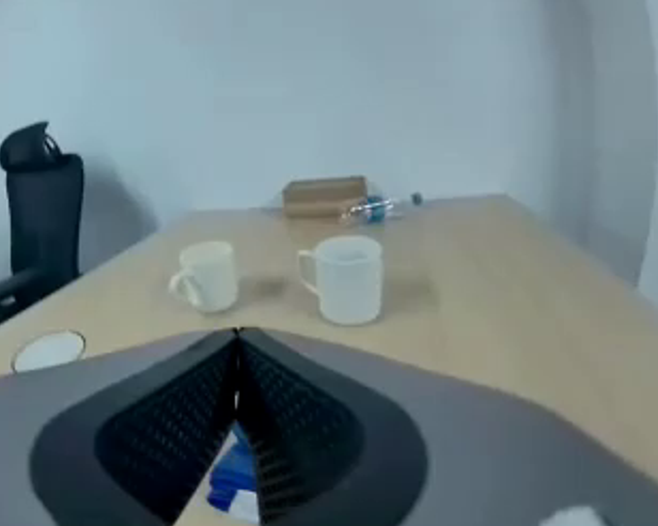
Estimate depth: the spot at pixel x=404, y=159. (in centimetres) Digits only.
86.3
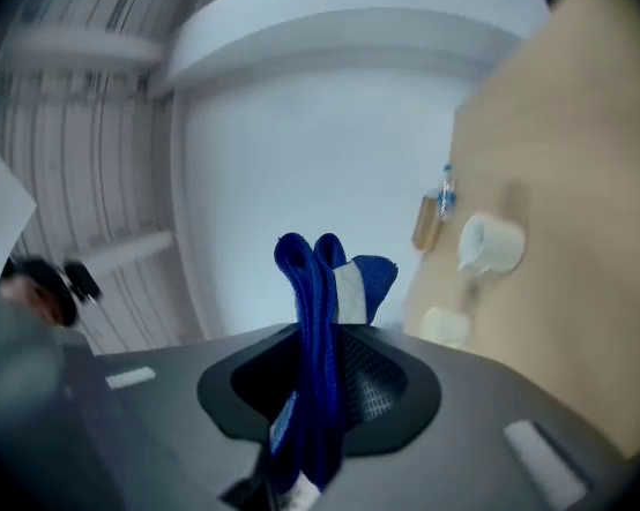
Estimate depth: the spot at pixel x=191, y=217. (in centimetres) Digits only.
129.1
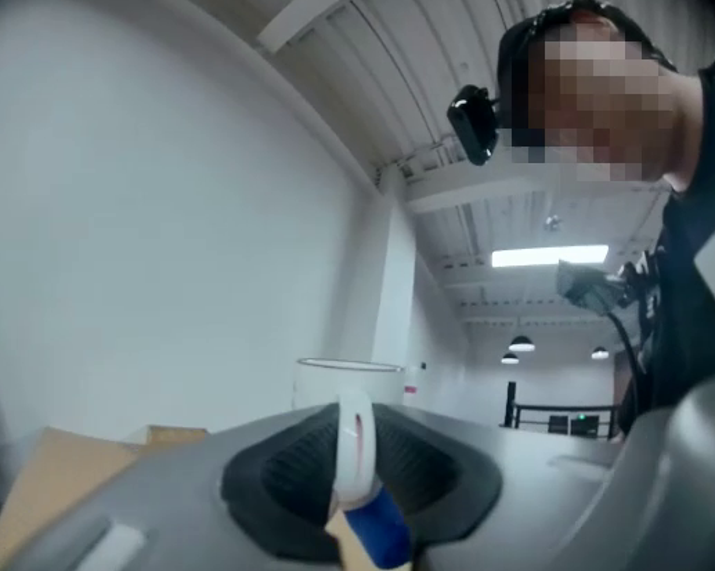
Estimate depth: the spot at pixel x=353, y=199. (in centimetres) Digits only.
149.3
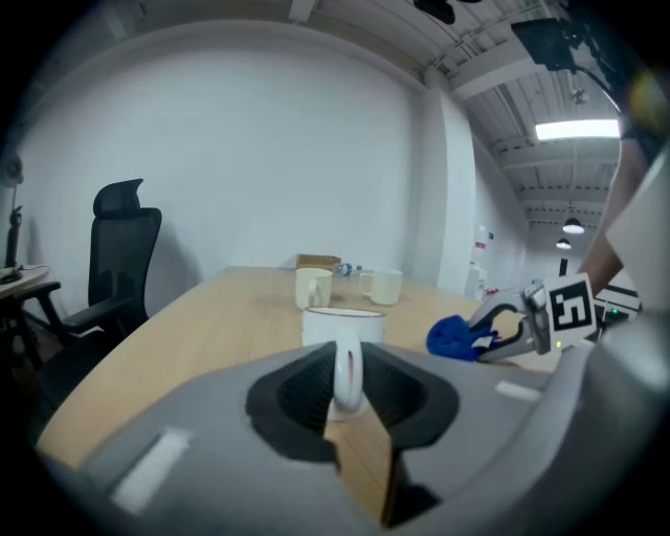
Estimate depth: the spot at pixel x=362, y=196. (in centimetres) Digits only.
93.1
